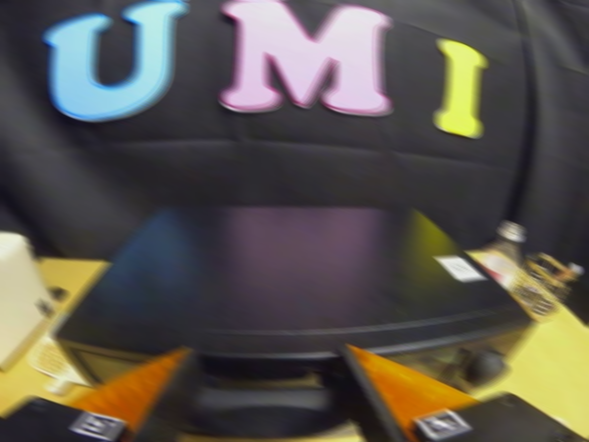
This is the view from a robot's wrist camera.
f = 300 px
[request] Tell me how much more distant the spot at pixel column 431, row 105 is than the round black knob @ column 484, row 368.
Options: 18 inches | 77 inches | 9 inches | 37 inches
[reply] 18 inches
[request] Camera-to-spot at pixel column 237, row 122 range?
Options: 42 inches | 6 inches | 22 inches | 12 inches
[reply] 22 inches
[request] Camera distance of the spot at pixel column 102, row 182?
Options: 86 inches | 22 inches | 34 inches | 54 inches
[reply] 22 inches
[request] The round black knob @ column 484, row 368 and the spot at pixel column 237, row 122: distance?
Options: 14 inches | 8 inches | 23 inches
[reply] 23 inches
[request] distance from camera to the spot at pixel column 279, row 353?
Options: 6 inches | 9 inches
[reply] 6 inches
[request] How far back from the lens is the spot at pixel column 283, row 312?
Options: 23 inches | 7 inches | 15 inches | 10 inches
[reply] 7 inches
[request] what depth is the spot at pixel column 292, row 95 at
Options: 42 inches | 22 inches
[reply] 22 inches
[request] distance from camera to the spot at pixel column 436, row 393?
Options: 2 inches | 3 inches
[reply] 3 inches
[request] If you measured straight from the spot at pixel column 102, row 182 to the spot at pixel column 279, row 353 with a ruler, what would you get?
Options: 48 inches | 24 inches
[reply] 24 inches
